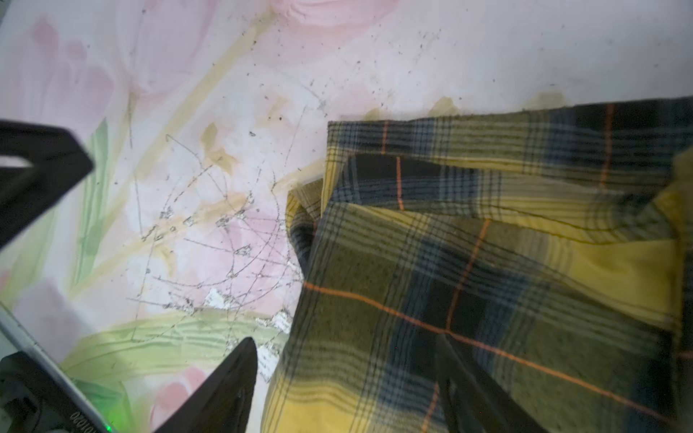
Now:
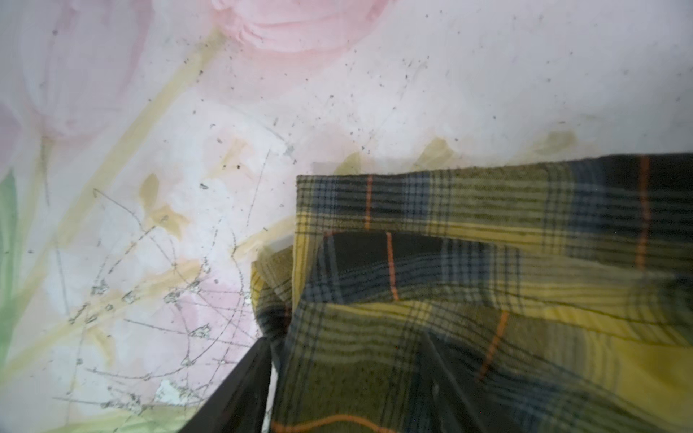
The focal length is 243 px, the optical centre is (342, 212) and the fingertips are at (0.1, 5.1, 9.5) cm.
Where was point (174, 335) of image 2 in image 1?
[222, 252]
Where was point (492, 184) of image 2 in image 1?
[484, 124]
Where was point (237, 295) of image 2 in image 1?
[274, 222]
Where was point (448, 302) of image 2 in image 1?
[443, 215]
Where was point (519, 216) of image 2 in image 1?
[504, 150]
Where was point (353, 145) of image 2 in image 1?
[374, 101]
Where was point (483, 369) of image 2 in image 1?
[468, 267]
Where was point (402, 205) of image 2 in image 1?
[410, 142]
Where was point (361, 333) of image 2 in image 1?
[373, 230]
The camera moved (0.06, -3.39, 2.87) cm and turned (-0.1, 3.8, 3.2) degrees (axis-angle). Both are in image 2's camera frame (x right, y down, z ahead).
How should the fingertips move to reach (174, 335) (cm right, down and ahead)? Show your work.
In image 1: (222, 252)
Lens distortion: small
Without the rotation = (222, 252) rotated by (0.1, -3.8, -3.2) degrees = (204, 260)
Disparity in y = 260 - 335 = -75 px
Pixels from centre = 260 - 212 = 48 px
Depth = (focal length * move down - pixels from centre * move ahead) / disparity = (243 * (-3.39) - 48 * 2.87) / (-75) = (-823.77 - 137.76) / (-75) = -961.53 / (-75) = 12.8 cm
Right of the camera ~ -8.9 cm
Down from the camera ~ 6.0 cm
Offset = (right, down, depth) - fingertips = (-8.9, 6.0, 12.8) - (0.1, 5.1, 9.5) = (-9.0, 0.9, 3.3) cm
Between the fingers? no
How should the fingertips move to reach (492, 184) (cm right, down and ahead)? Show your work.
In image 1: (484, 124)
Lens distortion: small, but non-square pixels can throw off triangulation
Depth by eye ~ 9.7 cm
Right of the camera = (x - centre x) * depth / focal length = (492 - 342) * 9.7 / 243 = 6.0 cm
Down from the camera = (y - centre y) * depth / focal length = (184 - 212) * 9.7 / 243 = -1.1 cm
Offset = (right, down, depth) - fingertips = (6.0, -1.1, 9.7) - (0.1, 5.1, 9.5) = (5.9, -6.2, 0.2) cm
Between the fingers? no
